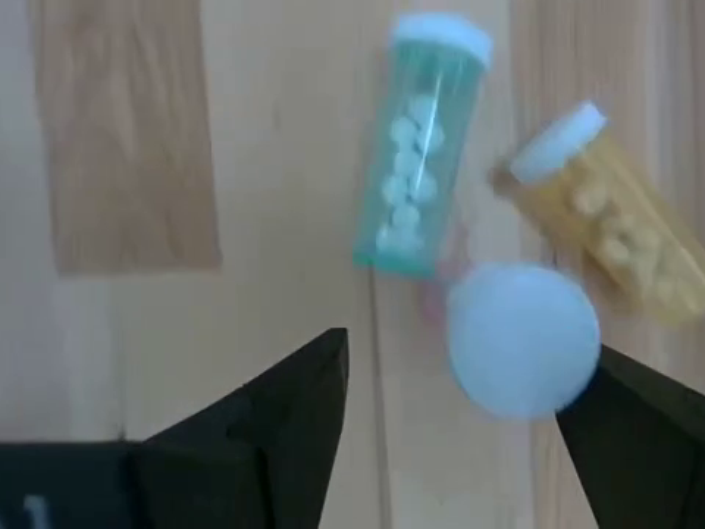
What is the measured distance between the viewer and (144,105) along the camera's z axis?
139 mm

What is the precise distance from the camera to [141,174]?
140 mm

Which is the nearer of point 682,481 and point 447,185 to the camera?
point 682,481

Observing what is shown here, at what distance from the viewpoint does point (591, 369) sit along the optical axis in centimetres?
7.7

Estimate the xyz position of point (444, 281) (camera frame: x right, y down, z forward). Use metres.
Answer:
(0.027, 0.005, 0.139)

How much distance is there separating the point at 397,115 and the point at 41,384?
126mm

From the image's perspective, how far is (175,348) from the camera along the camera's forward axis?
143 mm

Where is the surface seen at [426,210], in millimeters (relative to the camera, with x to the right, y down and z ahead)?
(21, -15, 129)

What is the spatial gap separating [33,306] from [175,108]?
0.069m

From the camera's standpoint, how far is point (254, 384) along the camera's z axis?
0.078 metres

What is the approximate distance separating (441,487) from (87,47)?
0.162 metres

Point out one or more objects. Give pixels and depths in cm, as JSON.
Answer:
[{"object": "upright white-capped bottle", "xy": [520, 338], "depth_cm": 7.5}]

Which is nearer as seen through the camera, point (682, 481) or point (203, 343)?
point (682, 481)

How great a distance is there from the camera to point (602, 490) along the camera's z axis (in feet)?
0.254

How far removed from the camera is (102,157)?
0.461 ft

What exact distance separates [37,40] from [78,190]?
1.63 inches

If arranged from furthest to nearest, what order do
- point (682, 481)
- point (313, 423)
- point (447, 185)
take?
point (447, 185) → point (313, 423) → point (682, 481)

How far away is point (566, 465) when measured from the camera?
14.1 cm
